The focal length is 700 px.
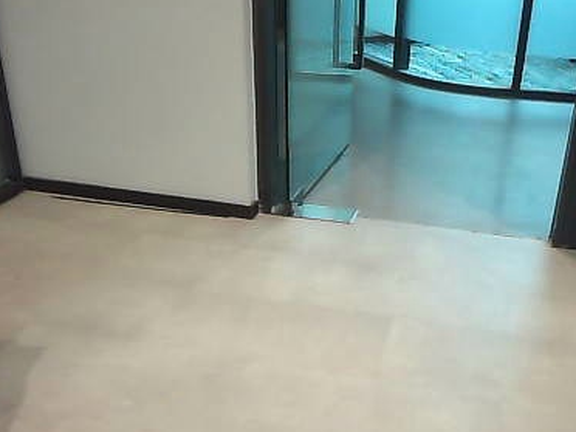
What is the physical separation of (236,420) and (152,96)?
4.516 ft

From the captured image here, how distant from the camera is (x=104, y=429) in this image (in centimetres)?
150.5

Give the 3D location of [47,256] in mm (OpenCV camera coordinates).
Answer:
(-760, 131, 2306)

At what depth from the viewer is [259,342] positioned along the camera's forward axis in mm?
1809

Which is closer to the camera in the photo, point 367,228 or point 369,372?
point 369,372

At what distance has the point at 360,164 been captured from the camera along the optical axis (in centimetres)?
316.1

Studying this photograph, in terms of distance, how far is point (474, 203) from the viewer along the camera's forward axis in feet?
8.90

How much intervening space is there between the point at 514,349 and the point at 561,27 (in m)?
1.67

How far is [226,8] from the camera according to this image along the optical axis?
233.4 cm

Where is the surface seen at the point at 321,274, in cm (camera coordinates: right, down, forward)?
(10.3, 18.2, 216.5)

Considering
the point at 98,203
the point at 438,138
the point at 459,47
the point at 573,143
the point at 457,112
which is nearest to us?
the point at 573,143

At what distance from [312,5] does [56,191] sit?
1.20m

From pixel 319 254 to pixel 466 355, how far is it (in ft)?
2.29

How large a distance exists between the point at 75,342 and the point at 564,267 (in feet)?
4.87

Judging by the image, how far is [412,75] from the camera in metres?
3.20

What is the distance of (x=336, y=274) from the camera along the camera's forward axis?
2.16 m

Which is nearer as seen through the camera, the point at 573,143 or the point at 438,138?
the point at 573,143

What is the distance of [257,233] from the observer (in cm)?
246.4

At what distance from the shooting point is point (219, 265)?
2.23 metres

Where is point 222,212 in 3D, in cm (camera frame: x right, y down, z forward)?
(-23.9, -1.0, 260.7)

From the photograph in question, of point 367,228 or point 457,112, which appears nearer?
point 367,228

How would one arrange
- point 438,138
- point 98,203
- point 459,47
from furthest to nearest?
point 438,138, point 459,47, point 98,203

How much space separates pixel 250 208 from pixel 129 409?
1.13 m
